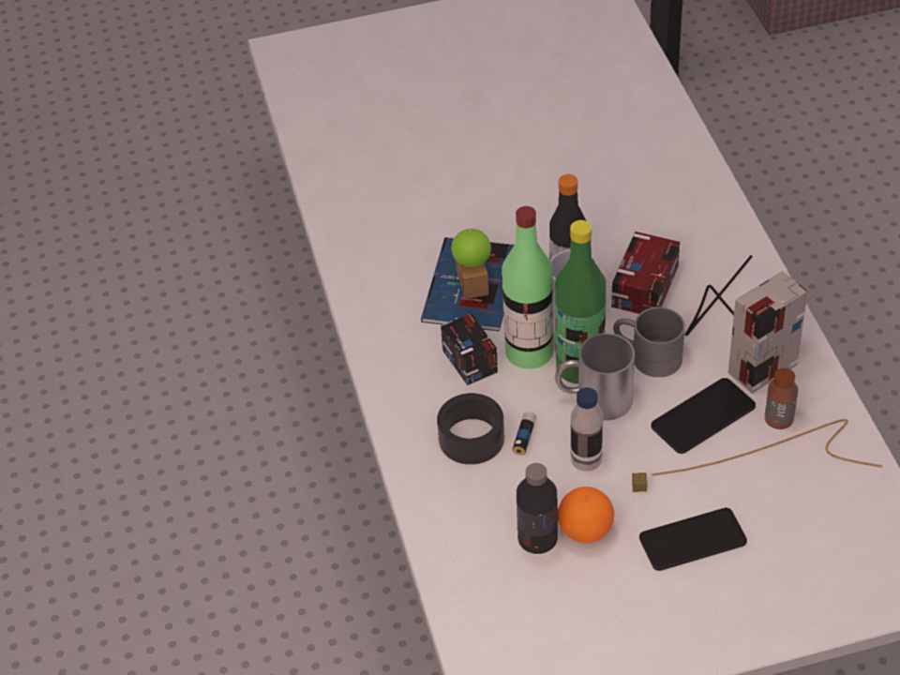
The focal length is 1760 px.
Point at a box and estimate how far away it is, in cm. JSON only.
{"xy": [472, 280], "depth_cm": 281.9}
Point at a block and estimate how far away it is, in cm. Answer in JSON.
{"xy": [639, 482], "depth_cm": 256.7}
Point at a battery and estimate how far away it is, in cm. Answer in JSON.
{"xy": [524, 433], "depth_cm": 264.0}
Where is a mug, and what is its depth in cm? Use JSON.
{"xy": [656, 340], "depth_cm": 277.4}
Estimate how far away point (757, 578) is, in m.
2.469
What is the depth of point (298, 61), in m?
3.296
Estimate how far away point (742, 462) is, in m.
2.608
